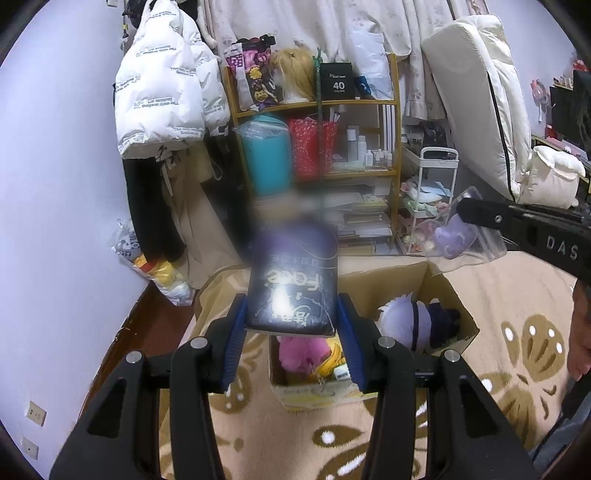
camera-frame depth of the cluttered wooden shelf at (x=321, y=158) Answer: 83.5 centimeters.
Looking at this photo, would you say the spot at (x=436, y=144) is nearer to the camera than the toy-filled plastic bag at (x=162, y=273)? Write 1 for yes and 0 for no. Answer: 1
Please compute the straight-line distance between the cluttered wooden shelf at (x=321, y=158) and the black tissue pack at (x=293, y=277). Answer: 80.4 centimeters.
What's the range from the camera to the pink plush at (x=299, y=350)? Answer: 20.6 centimeters.
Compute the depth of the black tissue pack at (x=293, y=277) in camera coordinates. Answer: 11.3 centimeters.
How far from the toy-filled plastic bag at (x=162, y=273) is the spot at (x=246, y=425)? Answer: 84.5 centimeters.
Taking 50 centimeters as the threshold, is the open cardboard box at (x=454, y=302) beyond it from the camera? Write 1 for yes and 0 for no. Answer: 0
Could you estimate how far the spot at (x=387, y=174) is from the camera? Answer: 92.3 centimeters.
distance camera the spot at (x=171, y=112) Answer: 48.8 centimeters.
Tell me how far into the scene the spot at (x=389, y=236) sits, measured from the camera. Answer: 107.9 centimeters.
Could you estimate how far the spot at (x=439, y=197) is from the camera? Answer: 84.0 centimeters.
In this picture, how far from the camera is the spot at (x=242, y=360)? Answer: 33.4 centimeters.
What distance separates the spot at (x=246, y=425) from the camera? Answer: 23.7 centimeters.
